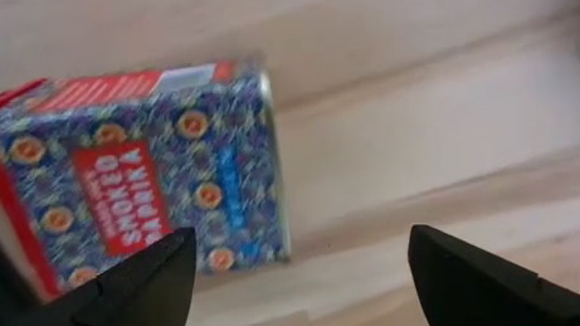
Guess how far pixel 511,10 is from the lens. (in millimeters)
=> 150 mm
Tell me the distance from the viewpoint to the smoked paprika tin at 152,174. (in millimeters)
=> 113 mm
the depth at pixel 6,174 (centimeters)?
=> 10.7 cm
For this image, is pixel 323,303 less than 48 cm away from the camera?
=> yes
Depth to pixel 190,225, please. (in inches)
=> 4.7 in
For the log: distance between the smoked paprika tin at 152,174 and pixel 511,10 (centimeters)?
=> 13.6 cm
